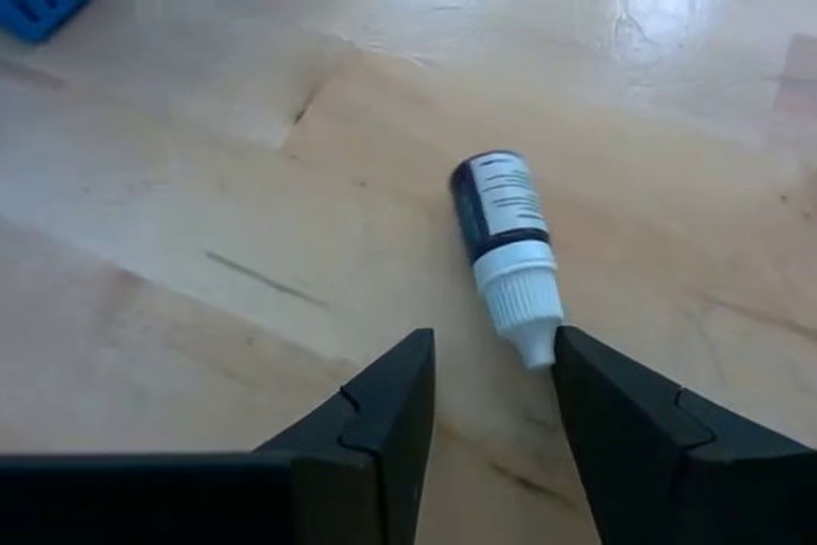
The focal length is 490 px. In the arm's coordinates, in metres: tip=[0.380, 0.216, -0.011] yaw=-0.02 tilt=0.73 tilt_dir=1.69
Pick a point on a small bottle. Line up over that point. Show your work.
Small bottle: pixel (498, 227)
Where the gripper would land: (506, 353)
Gap right in the image ≈ 0.000 m
Gap up in the image ≈ 0.021 m
Image right, in the arm's axes = (cos(yaw), sin(yaw)) = (cos(-0.02), sin(-0.02)) = (1.000, -0.020)
Image up, in the arm's axes = (-sin(yaw), cos(yaw)) = (0.020, 1.000)
Move = gap right × image right + gap up × image up = 0.000 × (1.000, -0.020) + 0.021 × (0.020, 1.000) = (0.000, 0.021) m
Goal = tip + move = (0.380, 0.216) + (0.000, 0.021) = (0.380, 0.237) m
Distance to move = √(0.000² + 0.021²) = 0.021 m
Lined up already (within 0.02 m)? 0.021 ≥ 0.02, so no
